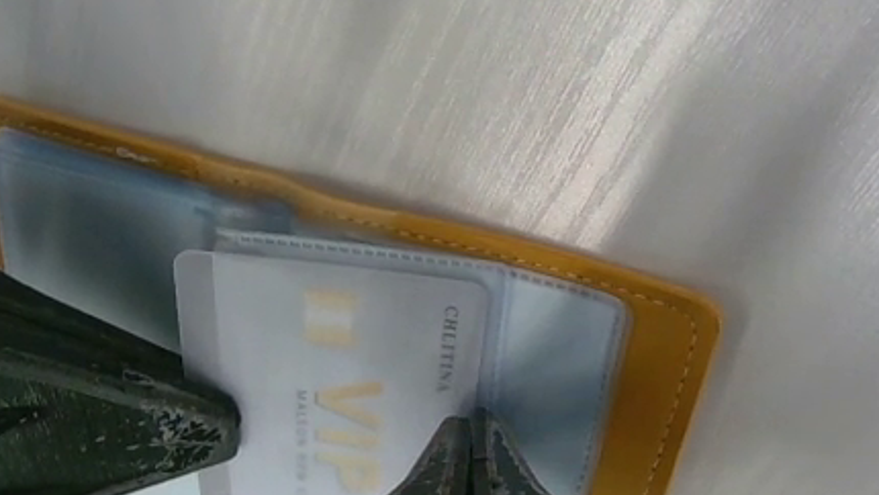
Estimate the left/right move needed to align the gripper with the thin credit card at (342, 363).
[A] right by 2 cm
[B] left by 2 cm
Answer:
[B]
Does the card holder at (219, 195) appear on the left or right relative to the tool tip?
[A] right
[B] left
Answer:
[B]
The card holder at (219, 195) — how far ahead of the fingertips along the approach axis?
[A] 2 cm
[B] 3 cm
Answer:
[B]
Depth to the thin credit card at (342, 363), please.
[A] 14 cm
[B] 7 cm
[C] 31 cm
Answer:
[A]
